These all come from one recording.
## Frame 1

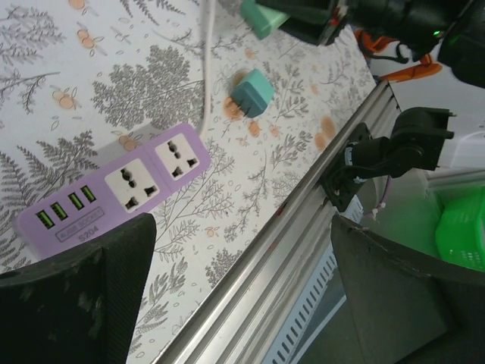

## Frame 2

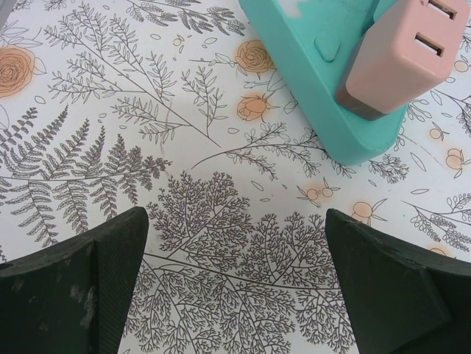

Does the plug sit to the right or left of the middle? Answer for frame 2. right
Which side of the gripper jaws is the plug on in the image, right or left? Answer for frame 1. left
